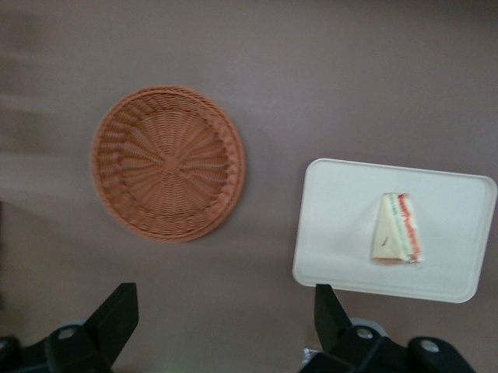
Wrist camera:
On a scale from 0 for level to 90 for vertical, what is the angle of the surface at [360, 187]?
0 degrees.
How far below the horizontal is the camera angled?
83 degrees.
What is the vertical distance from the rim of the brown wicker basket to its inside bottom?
42 millimetres.
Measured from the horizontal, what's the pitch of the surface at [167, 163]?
2 degrees.
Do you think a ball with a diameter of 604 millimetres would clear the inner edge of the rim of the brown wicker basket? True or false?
False.
